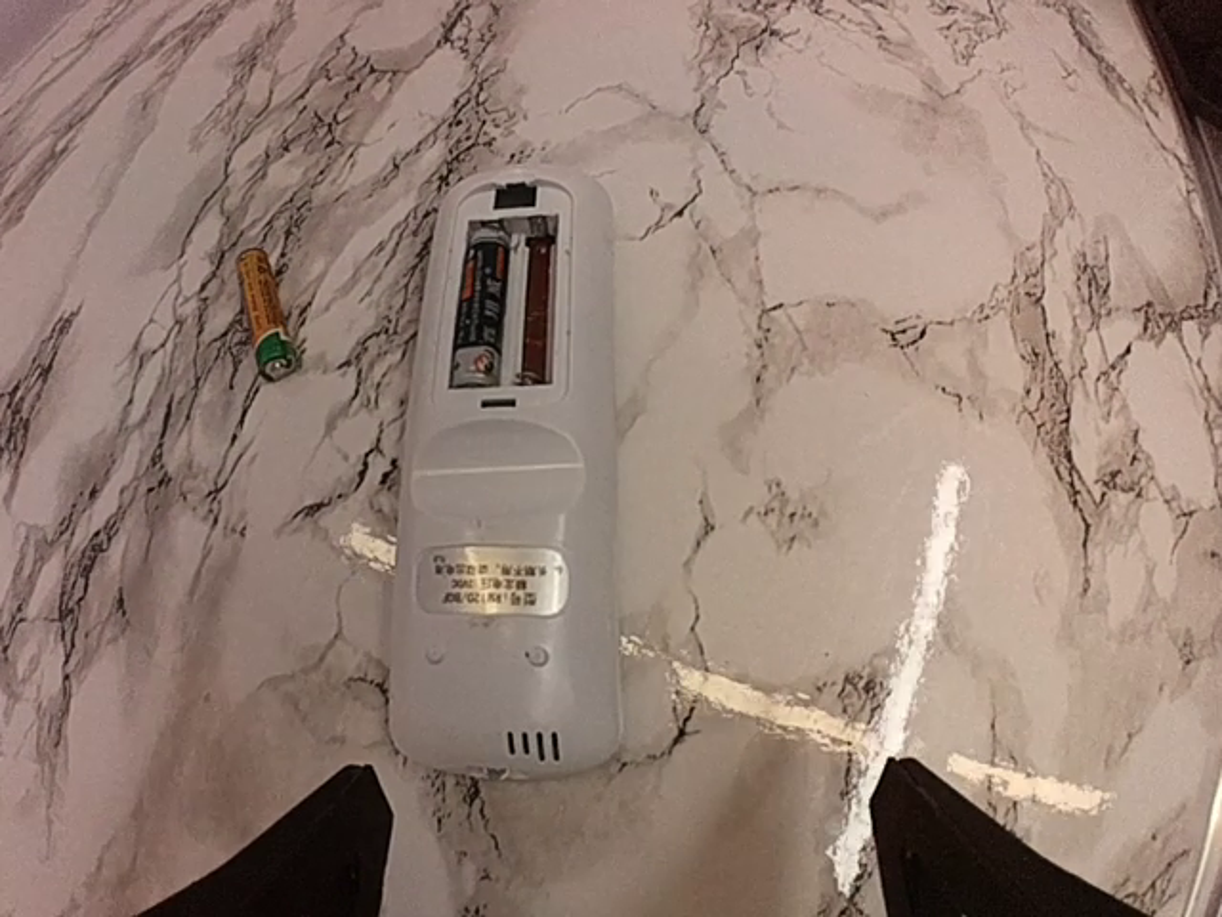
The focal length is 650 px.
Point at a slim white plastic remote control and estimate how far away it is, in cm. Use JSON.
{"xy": [506, 554], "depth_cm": 11.3}
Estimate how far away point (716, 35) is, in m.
0.20
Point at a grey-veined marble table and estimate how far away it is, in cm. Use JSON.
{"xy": [993, 268], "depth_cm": 16.0}
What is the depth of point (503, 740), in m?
0.10
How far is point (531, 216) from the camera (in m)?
0.14
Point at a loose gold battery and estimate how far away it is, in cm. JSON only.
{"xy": [264, 312], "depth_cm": 14.7}
